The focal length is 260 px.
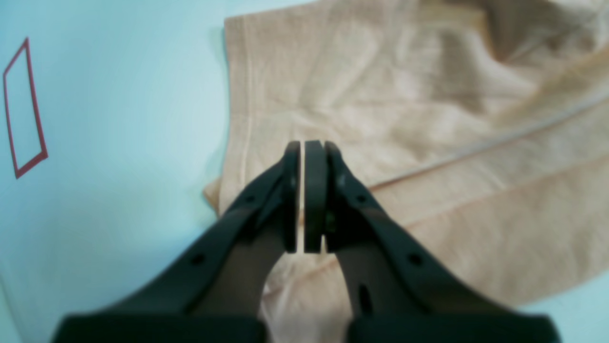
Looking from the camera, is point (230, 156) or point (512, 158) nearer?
point (512, 158)

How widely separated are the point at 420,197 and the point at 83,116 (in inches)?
14.09

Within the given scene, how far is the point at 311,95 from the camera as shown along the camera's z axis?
0.619ft

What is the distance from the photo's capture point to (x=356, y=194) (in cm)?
8.8

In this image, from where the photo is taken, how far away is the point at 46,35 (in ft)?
1.008

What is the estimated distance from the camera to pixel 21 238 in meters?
0.357

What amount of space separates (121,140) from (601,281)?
0.392 meters

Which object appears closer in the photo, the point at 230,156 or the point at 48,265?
the point at 230,156

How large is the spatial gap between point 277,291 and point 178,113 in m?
0.180

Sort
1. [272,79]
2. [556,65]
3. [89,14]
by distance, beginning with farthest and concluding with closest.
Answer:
[89,14]
[272,79]
[556,65]

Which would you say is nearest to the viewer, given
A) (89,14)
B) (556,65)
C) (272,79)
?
(556,65)

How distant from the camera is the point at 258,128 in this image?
8.11 inches

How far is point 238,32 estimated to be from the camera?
0.675ft

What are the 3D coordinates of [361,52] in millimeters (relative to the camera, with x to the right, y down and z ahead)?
(35, -82, 174)

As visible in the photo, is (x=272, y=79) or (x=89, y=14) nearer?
(x=272, y=79)

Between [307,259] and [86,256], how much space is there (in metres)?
0.287

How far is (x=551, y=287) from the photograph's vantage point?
0.149m

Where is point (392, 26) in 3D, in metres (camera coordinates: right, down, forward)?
(0.054, -0.096, 0.166)

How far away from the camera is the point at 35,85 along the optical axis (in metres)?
0.325

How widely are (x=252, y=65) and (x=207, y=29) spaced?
56 millimetres

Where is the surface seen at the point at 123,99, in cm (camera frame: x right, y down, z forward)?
(-19.0, -7.6, 26.1)

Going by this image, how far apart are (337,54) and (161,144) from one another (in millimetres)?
182

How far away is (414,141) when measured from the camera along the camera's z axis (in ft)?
0.547
